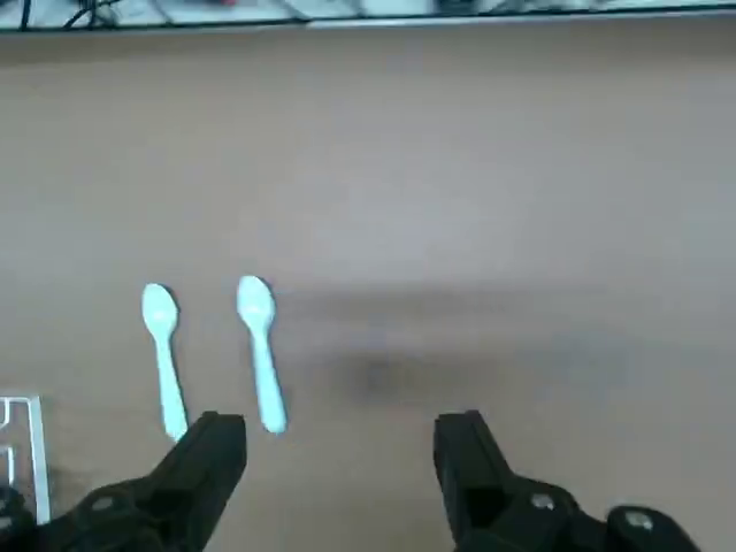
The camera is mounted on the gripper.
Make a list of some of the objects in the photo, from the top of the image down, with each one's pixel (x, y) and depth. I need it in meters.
1. light blue plastic spoon: [255, 303], 0.440 m
2. light blue plastic spoon: [160, 312], 0.442 m

